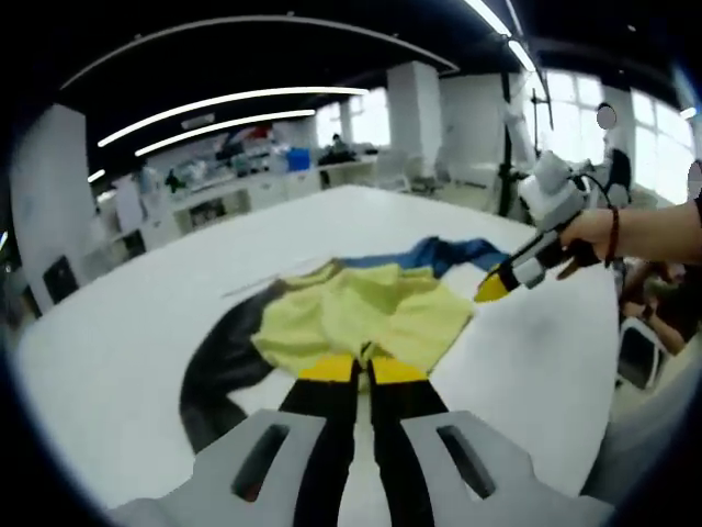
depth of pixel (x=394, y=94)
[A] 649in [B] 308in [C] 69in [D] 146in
D
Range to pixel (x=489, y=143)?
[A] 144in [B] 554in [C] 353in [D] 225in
A
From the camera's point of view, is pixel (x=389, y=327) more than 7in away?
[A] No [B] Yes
B
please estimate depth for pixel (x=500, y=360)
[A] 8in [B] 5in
A
